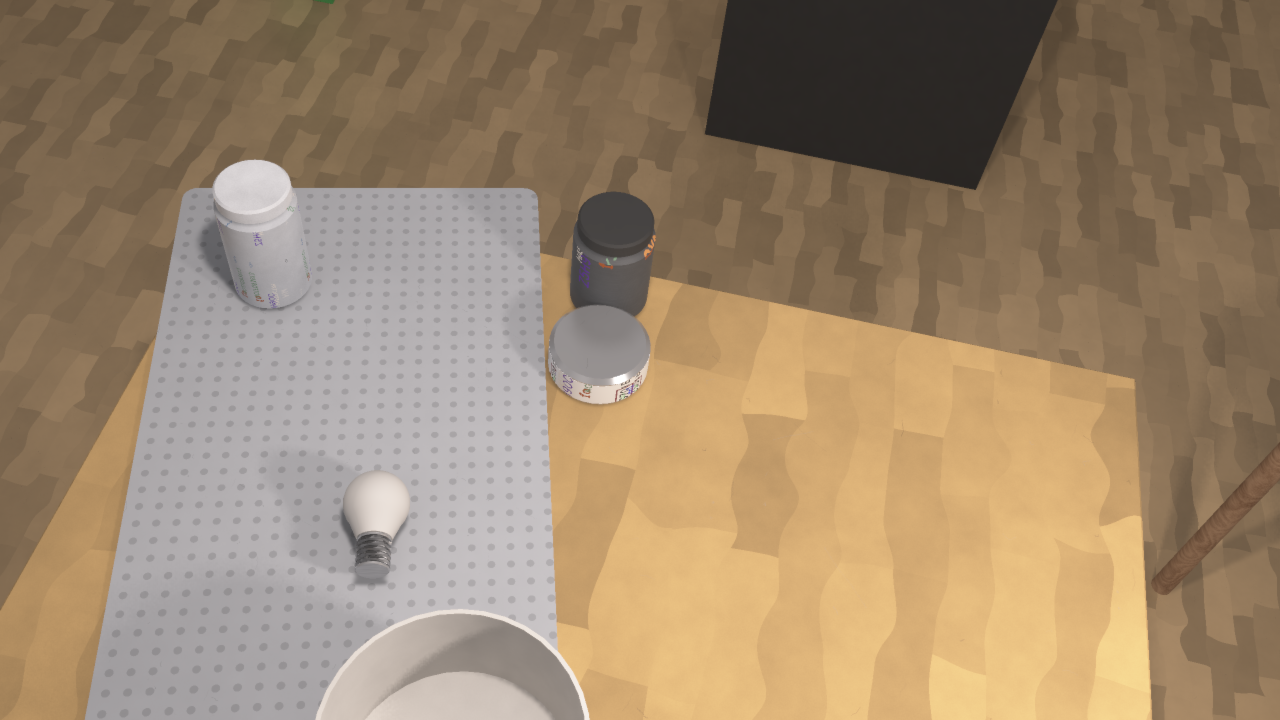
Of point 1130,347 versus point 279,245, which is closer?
point 279,245

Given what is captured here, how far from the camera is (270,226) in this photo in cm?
97.9

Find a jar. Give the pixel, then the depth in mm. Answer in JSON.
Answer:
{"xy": [262, 233], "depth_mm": 979}

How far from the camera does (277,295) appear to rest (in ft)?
3.415

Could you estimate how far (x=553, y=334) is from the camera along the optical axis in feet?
3.377

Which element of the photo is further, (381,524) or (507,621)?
(381,524)

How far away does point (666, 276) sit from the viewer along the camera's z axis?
6.435ft

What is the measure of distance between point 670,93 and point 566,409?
1.306m

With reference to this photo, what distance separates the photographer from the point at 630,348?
40.40 inches

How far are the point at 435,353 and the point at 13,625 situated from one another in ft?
1.228

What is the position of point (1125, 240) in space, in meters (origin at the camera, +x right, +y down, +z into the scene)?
(0.824, -0.203, 2.097)

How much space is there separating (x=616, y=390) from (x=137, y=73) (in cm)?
149.5

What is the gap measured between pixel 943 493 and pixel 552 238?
3.598 ft

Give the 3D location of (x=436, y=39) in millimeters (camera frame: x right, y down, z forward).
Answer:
(-371, -584, 2251)

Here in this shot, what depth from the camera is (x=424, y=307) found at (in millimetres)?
1074

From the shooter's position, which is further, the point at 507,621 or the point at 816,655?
the point at 816,655

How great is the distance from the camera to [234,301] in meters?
1.060

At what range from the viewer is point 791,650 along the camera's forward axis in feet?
3.006
